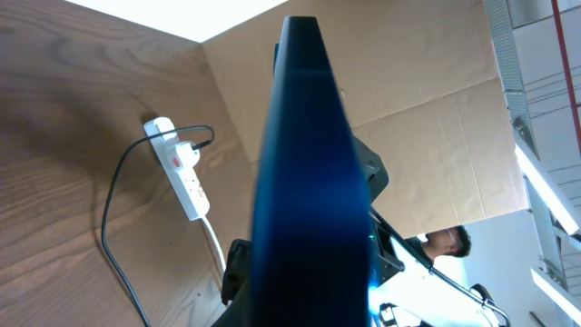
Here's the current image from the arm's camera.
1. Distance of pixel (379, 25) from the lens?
Approximately 0.805 m.
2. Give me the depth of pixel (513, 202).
Approximately 0.877 m.
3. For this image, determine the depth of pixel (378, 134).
Approximately 0.889 m.
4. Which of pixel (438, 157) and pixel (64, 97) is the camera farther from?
Pixel (438, 157).
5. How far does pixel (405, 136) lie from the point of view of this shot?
Approximately 0.877 m.
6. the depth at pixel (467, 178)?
Approximately 0.880 m.
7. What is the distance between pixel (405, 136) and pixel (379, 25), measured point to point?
Approximately 0.322 m.
